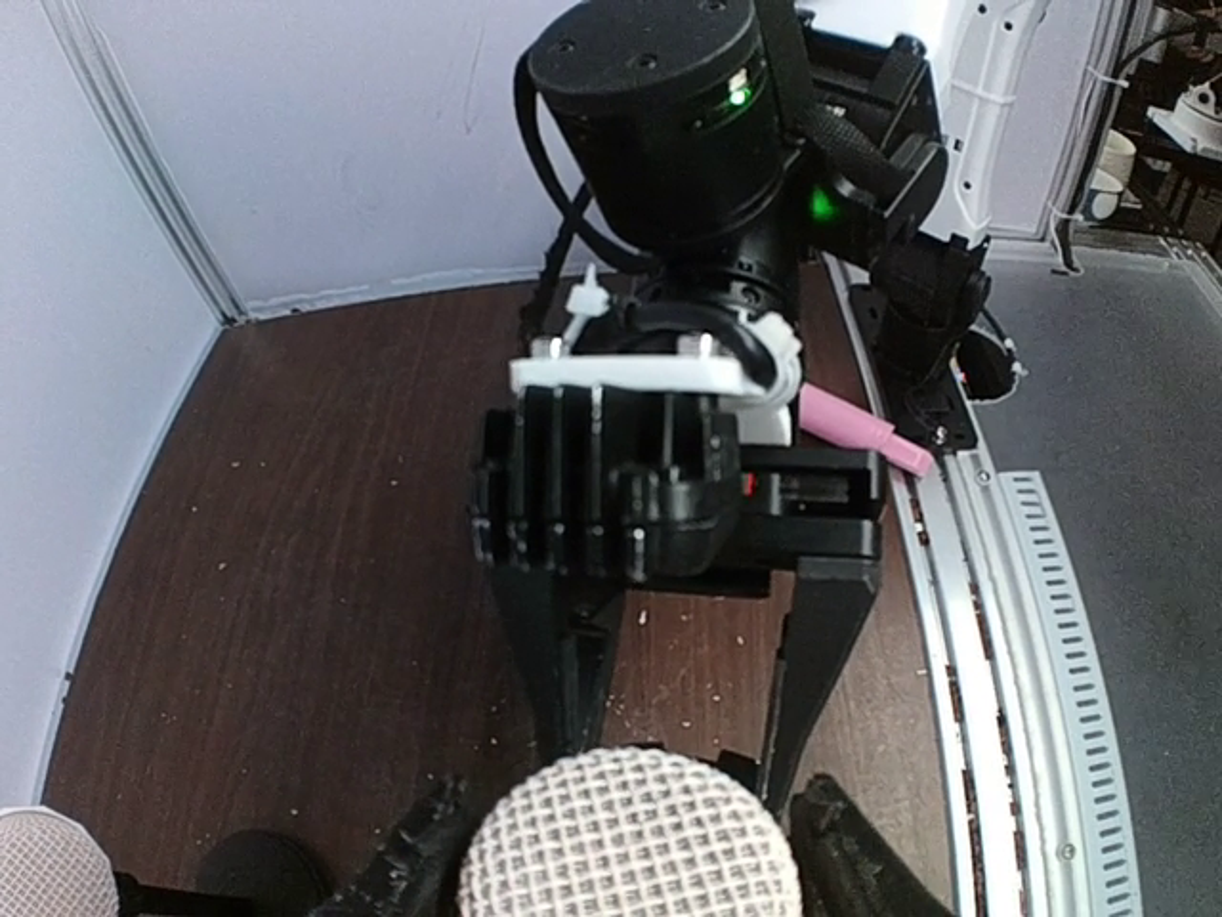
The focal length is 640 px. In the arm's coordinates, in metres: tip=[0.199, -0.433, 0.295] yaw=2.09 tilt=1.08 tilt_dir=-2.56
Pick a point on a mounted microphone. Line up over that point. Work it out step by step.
Mounted microphone: pixel (613, 831)
Where the gripper would land: (634, 811)
Offset right in the picture ≈ 0.001 m
Offset up in the picture ≈ -0.006 m
Picture right, in the arm's axes = (cos(yaw), sin(yaw)) = (cos(2.09), sin(2.09)) = (-0.496, 0.868)
Picture up, in the arm's axes = (-sin(yaw), cos(yaw)) = (-0.868, -0.496)
Move = offset right · picture right + offset up · picture up = 0.001 · (-0.496, 0.868) + (-0.006) · (-0.868, -0.496) = (0.005, 0.004) m
Target = tip + move = (0.199, -0.433) + (0.005, 0.004) = (0.204, -0.429) m
Distance to move = √(0.005² + 0.004²) = 0.006 m
Lined up before the move (within 0.02 m)? 0.006 < 0.02, so yes
